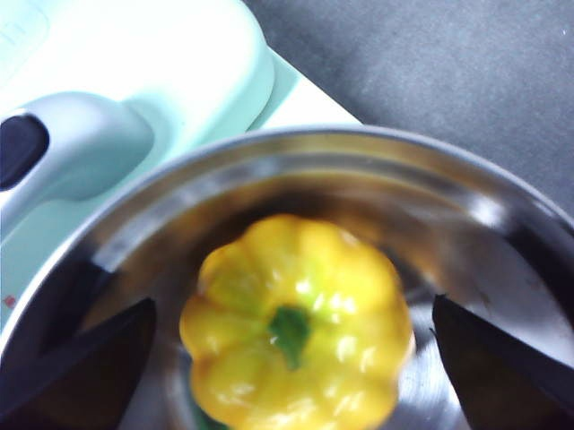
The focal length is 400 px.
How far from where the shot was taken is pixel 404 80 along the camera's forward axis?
0.236 metres

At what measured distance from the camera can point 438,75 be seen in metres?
0.235

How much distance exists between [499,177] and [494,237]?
2.0cm

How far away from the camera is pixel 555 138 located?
0.744 feet

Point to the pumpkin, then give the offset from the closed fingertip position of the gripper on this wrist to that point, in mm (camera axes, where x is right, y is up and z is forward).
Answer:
(296,325), offset (0, -3, -6)

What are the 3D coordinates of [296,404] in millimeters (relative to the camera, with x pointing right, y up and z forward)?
(1, -55, 117)

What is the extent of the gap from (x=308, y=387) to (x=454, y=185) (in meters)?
0.070

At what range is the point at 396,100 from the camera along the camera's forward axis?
23.6cm

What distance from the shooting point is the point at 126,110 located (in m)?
0.134

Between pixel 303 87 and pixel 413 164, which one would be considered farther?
pixel 303 87

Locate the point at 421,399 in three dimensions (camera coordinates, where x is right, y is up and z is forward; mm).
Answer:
(51, -75, 164)

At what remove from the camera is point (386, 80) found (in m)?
0.237

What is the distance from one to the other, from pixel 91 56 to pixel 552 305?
174 millimetres

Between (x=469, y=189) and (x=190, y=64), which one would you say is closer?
(x=469, y=189)

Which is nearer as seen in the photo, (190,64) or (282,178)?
(282,178)

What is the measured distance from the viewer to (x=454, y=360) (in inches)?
4.22

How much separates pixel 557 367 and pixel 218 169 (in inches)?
3.23

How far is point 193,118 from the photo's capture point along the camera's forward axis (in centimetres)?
13.5
